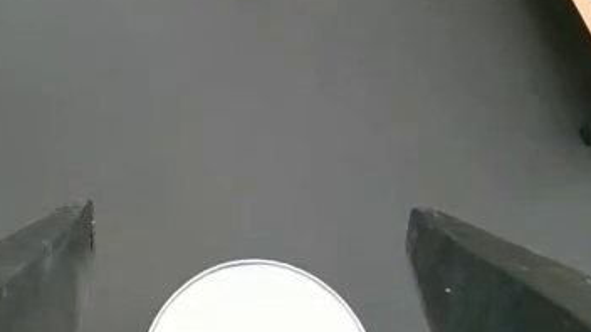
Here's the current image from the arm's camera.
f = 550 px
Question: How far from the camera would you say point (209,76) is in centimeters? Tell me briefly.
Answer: 29.0 cm, roughly.

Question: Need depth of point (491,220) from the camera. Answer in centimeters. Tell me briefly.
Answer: Around 26.8 cm.

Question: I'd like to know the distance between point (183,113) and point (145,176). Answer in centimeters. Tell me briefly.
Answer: Close to 4.0 cm.

